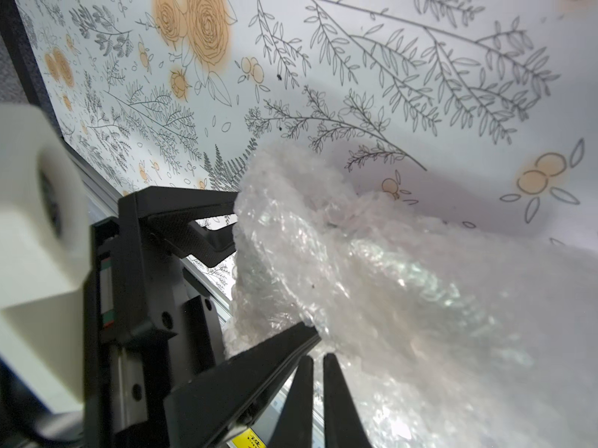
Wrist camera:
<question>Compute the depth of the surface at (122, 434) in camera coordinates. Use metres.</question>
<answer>0.083</answer>
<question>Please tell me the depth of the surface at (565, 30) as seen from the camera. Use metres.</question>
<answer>0.077</answer>
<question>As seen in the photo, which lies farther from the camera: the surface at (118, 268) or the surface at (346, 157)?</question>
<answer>surface at (346, 157)</answer>
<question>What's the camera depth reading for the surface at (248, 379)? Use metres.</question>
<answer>0.086</answer>
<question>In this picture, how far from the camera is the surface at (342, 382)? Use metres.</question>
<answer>0.077</answer>
